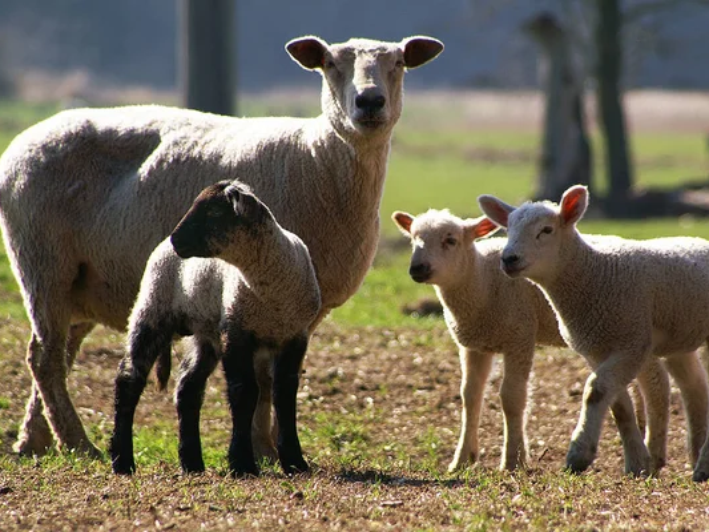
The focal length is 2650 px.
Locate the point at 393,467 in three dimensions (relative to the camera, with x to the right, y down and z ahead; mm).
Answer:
(215, 1123, 14765)

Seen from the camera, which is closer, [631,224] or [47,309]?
[47,309]

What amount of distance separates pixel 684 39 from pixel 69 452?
4179 cm

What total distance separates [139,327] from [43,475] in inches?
37.7

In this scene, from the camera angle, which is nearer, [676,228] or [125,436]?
[125,436]

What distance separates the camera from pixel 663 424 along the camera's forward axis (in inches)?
617

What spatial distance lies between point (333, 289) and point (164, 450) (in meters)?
1.81

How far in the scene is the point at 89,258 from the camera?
1631 centimetres

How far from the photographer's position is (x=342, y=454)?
53.5 ft

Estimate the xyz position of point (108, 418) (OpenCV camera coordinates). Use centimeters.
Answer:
(-165, 102, 1779)

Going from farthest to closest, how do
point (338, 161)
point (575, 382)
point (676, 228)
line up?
point (676, 228)
point (575, 382)
point (338, 161)

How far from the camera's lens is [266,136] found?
15878 millimetres

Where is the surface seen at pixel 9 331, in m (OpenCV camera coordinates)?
(-2.78, 0.53, 21.41)

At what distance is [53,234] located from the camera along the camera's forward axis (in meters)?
16.2

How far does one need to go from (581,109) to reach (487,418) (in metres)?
33.2

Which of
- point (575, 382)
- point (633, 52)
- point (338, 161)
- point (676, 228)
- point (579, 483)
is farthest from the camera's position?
point (633, 52)

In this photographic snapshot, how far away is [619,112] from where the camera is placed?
54719mm

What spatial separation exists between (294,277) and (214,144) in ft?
9.20

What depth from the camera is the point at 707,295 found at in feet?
48.0

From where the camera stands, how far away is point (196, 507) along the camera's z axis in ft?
38.7

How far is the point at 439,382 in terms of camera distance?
1917 cm

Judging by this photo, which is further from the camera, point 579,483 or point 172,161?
point 172,161

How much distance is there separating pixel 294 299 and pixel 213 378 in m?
5.96
